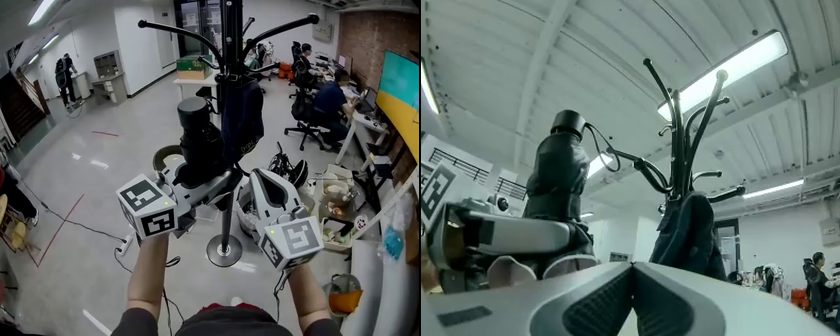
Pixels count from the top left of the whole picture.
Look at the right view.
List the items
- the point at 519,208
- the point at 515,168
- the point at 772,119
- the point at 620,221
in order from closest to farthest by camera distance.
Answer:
the point at 772,119
the point at 515,168
the point at 620,221
the point at 519,208

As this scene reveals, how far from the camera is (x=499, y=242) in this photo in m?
0.095

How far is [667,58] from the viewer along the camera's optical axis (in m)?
1.401

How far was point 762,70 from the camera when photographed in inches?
48.19

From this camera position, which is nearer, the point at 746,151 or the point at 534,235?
the point at 534,235

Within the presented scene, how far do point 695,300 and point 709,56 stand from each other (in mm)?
1820

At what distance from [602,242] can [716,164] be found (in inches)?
140.35

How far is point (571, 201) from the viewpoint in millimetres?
136

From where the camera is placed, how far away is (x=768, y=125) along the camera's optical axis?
1729 mm

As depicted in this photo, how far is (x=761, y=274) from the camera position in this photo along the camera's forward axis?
1.862 metres

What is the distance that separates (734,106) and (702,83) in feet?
2.733

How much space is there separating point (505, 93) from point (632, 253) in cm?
398.3

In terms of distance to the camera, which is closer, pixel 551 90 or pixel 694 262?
pixel 694 262

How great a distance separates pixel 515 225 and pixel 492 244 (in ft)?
0.079

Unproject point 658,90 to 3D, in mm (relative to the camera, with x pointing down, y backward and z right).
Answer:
(-872, -1724, 309)

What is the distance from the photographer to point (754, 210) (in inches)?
136.74

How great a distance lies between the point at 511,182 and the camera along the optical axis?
5252mm

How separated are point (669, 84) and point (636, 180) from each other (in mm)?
2068

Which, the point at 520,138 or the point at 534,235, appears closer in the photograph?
the point at 534,235

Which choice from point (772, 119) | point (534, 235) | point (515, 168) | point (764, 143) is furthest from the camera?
point (515, 168)

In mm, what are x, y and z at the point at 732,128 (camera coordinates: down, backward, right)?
(-514, -1750, 1245)

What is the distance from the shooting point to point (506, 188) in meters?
5.189

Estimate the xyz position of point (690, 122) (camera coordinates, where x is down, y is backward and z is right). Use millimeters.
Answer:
(-131, -437, 170)
